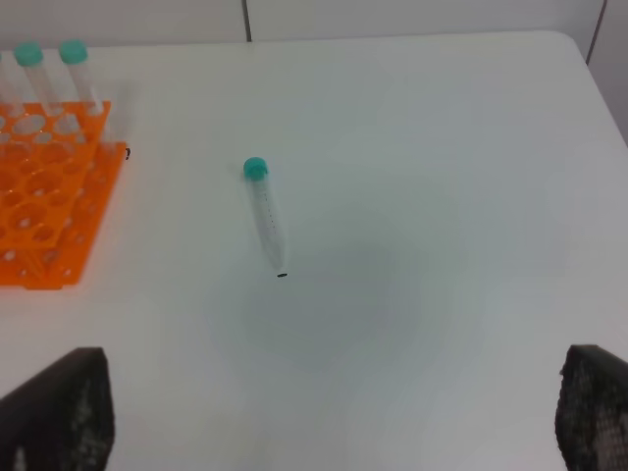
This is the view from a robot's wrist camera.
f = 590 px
Along the approach axis only, how far from the fingertips to the test tube located at (266, 219)?
a) 81.1cm
b) 177.3cm
c) 37.1cm
c) 37.1cm
Along the approach axis only, how far from the fingertips to the rack located at (44, 206)?
a) 18.5cm
b) 33.1cm
b) 33.1cm
Is the rack located at (44, 206) left or right of the gripper, and by how much?
a) left: 20.7cm
b) right: 20.7cm
a) left: 20.7cm
